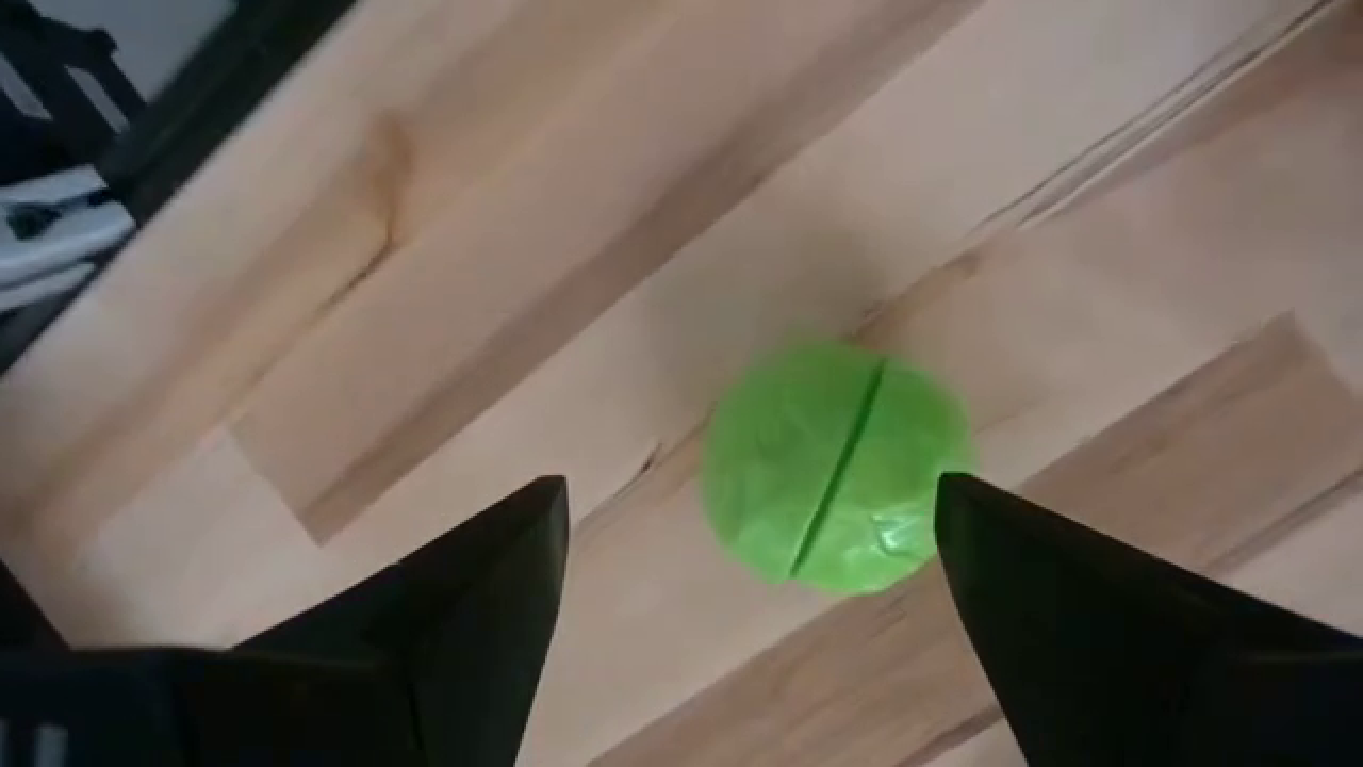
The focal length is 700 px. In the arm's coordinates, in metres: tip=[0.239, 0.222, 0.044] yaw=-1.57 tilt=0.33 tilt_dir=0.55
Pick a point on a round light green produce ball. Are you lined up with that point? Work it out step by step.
Round light green produce ball: pixel (838, 469)
Spot straight below the gripper: (767, 483)
Gap right in the image ≈ 0.012 m
Gap up in the image ≈ 0.003 m
Image right, in the arm's axes = (cos(yaw), sin(yaw)) = (cos(-1.57), sin(-1.57)) = (0.001, -1.000)
Image up, in the arm's axes = (-sin(yaw), cos(yaw)) = (1.000, 0.001)
Move = gap right × image right + gap up × image up = 0.012 × (0.001, -1.000) + 0.003 × (1.000, 0.001) = (0.003, -0.012) m
New position = tip + move = (0.239, 0.222) + (0.003, -0.012) = (0.242, 0.210) m
Distance to move = √(0.003² + (-0.012)²) = 0.012 m
Lined up (within 0.02 m)? 0.012 < 0.02, so yes
